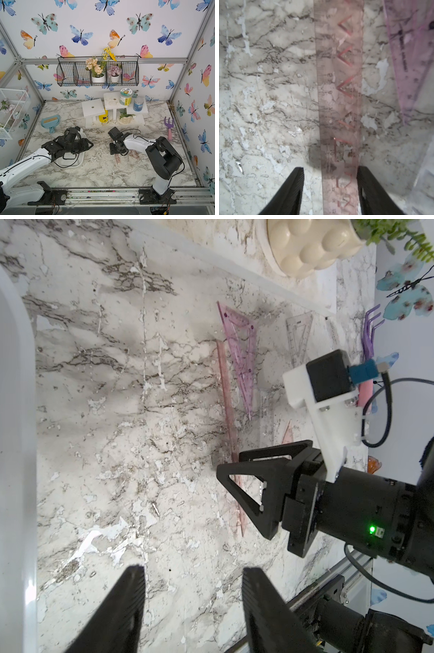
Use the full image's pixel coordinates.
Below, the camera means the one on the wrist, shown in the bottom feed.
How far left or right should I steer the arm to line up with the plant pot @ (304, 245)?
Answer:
Right: 125 mm.
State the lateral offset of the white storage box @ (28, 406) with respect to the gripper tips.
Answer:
Left: 74 mm.
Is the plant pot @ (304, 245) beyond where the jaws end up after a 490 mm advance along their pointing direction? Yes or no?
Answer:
No.
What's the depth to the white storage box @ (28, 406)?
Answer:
110 mm.
